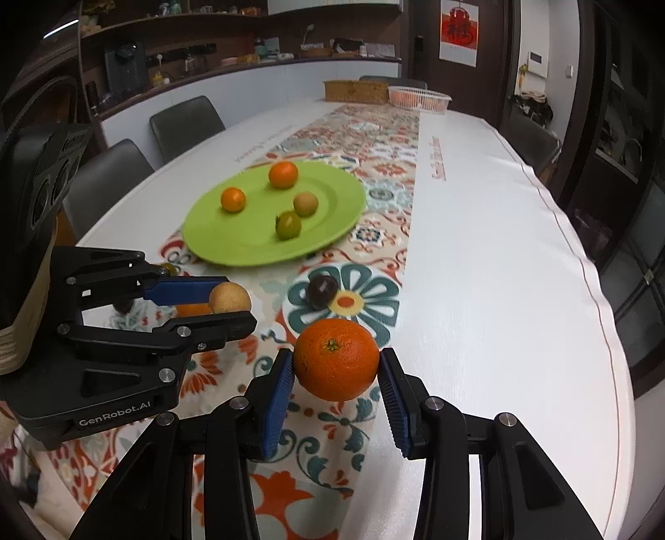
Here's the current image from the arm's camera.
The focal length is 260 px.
(1) Report the point-to-point distance between point 432,88 and point 301,290.
(1) 510.0 cm
(2) 246.1 cm
Solution: 2
(2) Which of the two, point 432,88 or point 301,290, is further from the camera?
(1) point 301,290
(2) point 432,88
Solution: 2
(3) Quick check: how far is point 355,278 from point 512,362?
(1) 33.6 cm
(2) 23.0 cm
(3) 15.7 cm
Solution: 3
(4) How far is point 242,351 from me, looking through this camera?
(1) 53.0 cm
(2) 31.2 cm
(3) 10.8 cm
(4) 18.3 cm
Solution: 4
(5) What's the depth of point 512,362 in this frame?
(1) 16.7 cm
(2) 63.9 cm
(3) 32.7 cm
Solution: 1
